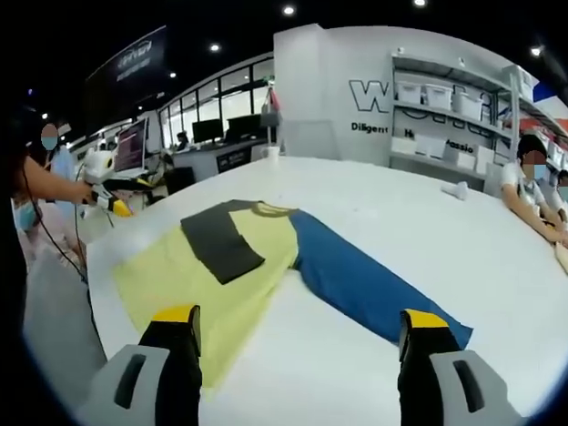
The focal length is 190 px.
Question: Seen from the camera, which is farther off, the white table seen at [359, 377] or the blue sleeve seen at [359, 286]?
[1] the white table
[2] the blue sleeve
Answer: [2] the blue sleeve

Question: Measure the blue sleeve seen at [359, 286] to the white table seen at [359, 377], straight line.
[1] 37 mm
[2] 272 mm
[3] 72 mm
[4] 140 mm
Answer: [4] 140 mm

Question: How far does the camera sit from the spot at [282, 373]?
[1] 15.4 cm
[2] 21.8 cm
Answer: [1] 15.4 cm

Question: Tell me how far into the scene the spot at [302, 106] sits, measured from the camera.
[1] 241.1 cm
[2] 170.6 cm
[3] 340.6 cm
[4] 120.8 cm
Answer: [1] 241.1 cm

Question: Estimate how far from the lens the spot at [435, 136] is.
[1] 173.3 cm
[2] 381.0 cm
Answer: [1] 173.3 cm

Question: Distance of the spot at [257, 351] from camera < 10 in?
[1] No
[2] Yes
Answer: [2] Yes

